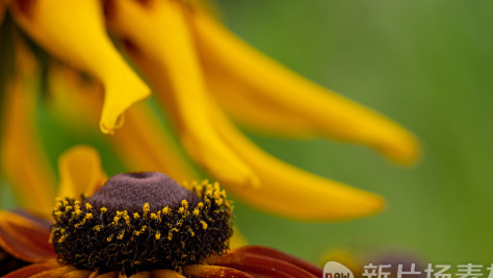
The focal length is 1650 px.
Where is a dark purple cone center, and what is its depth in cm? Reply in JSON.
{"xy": [141, 193], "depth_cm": 18.0}
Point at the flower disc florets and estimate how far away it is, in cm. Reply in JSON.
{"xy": [143, 224], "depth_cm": 17.7}
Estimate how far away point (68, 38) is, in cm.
20.0
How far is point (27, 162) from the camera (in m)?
0.274
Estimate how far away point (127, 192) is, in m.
0.181
